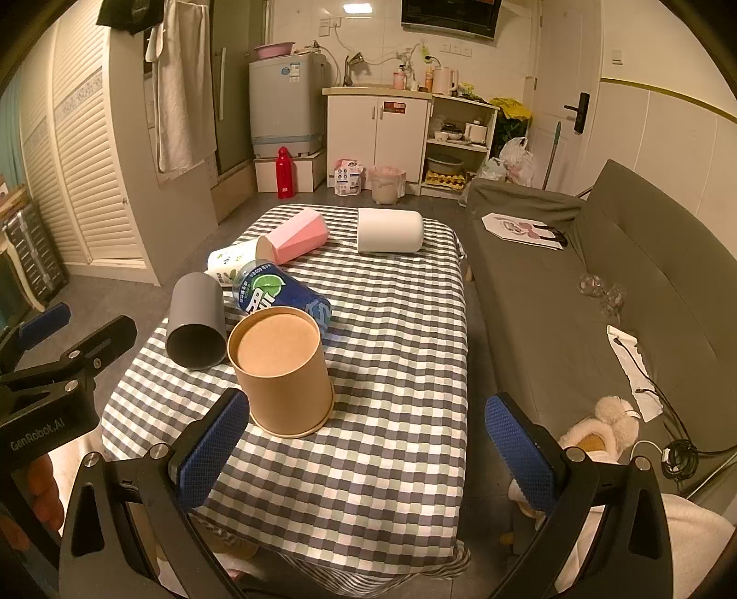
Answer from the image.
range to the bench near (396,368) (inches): 11
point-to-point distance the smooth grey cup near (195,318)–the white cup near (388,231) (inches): 12
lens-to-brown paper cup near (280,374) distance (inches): 7
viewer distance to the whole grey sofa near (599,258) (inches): 31
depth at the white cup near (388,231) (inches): 16
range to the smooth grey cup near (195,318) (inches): 10
